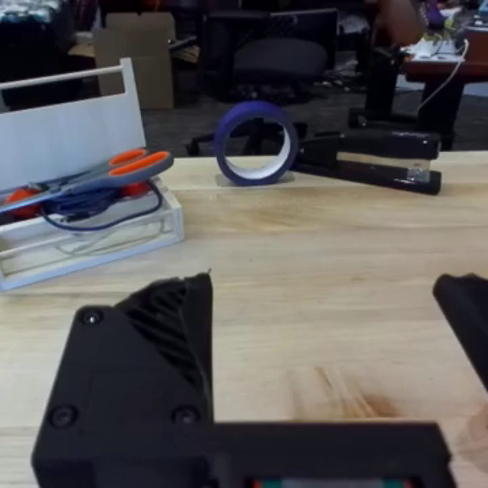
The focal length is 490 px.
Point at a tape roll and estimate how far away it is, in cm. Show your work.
Position in the image: (248, 176)
Edge pixels: (214, 143), (297, 143)
Size in the image = 297 − 214 = 83 px
Real size ≈ 9.6 cm
Distance = focal length × real size / size in the image = 490 × 9.6 / 83 = 56.7 cm
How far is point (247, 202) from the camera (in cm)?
56.9
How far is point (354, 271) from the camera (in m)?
0.464
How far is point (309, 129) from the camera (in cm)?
294.5
